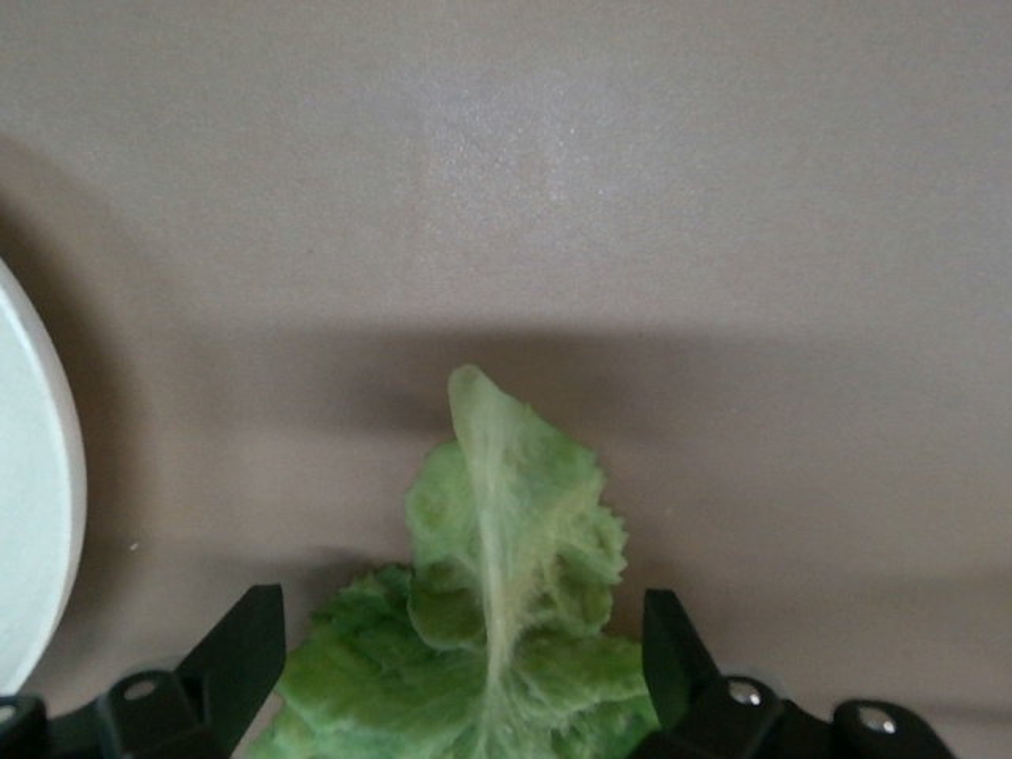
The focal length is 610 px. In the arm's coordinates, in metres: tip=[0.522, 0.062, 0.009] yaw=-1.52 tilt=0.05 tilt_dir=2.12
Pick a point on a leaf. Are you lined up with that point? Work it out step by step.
Leaf: pixel (506, 601)
Where the gripper would land: (470, 598)
Gap right in the image ≈ 0.010 m
Gap up in the image ≈ 0.002 m
Image right, in the arm's axes = (cos(yaw), sin(yaw)) = (cos(-1.52), sin(-1.52)) = (0.051, -0.999)
Image up, in the arm's axes = (-sin(yaw), cos(yaw)) = (0.999, 0.051)
Move = gap right · image right + gap up · image up = 0.010 · (0.051, -0.999) + 0.002 · (0.999, 0.051) = (0.003, -0.010) m
New position = tip + move = (0.522, 0.062) + (0.003, -0.010) = (0.525, 0.052) m
Distance to move = √(0.003² + (-0.010)²) = 0.010 m
Lined up (within 0.02 m)? 0.010 < 0.02, so yes
